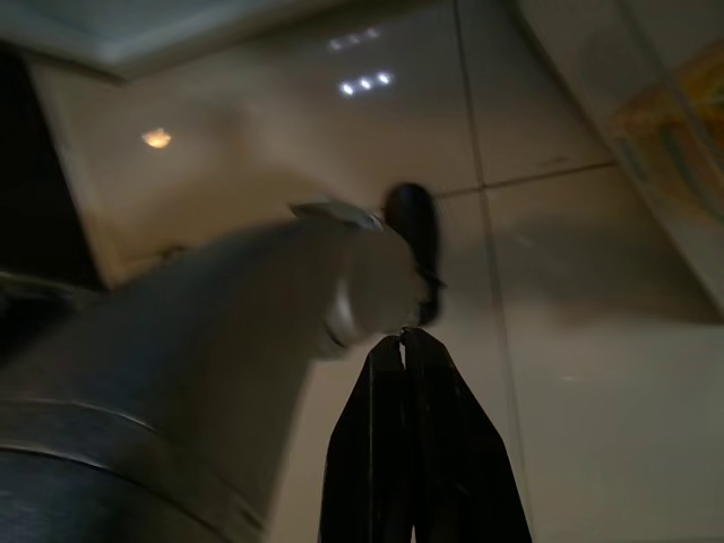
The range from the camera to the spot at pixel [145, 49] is 0.55m.
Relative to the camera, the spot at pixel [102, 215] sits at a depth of 0.68m.
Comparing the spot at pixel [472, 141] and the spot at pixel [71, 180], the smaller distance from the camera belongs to the spot at pixel [472, 141].
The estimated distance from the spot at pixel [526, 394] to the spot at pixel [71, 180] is 0.72m.
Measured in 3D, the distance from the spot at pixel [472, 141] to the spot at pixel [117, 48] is 0.45m.
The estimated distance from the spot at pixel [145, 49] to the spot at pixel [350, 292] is 0.47m.
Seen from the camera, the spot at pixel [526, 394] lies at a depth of 0.61m.
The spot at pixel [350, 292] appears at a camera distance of 0.26m.
